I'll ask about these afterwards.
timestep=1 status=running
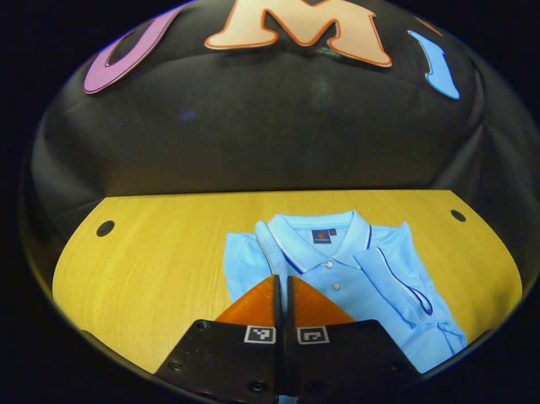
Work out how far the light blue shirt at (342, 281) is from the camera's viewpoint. It's about 7.0 inches away.
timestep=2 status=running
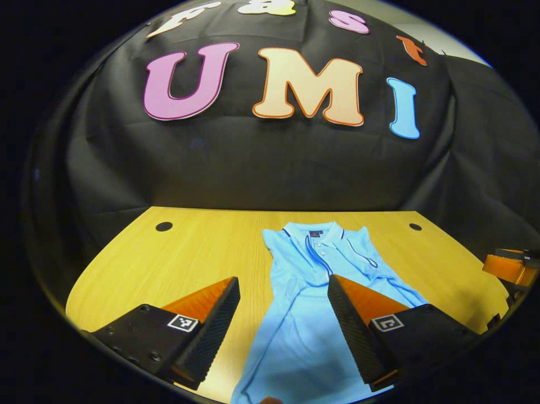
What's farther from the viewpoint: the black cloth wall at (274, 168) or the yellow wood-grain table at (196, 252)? The black cloth wall is more distant.
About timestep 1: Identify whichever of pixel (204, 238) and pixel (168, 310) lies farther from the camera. That's pixel (204, 238).
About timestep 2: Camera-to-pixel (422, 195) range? It's roughly 22.6 inches from the lens.
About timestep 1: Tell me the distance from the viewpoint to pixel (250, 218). Roughly 11.3 inches.
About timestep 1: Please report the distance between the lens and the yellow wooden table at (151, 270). Roughly 7.5 inches.
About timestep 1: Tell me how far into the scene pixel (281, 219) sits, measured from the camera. It's roughly 10.6 inches from the lens.
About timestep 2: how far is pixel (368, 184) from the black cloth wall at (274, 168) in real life Around 12.8 inches, point to point.
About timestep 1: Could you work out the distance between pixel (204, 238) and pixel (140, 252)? roughly 4.5 inches
